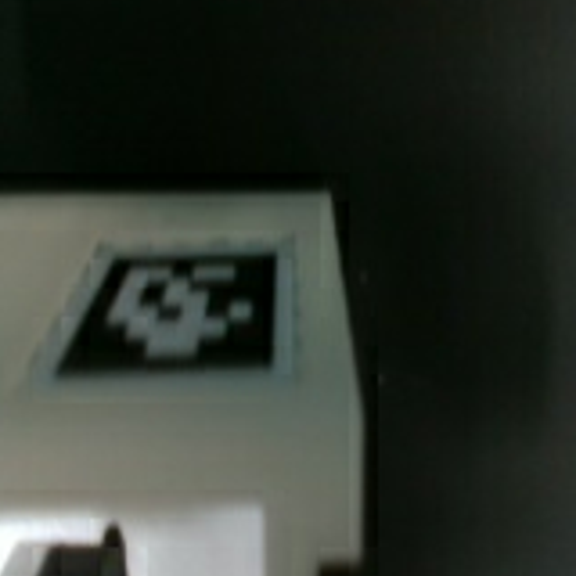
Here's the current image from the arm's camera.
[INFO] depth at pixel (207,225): 7.6 cm.
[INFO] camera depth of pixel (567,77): 8.5 cm.
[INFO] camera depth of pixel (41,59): 8.3 cm.
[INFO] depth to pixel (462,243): 8.9 cm.
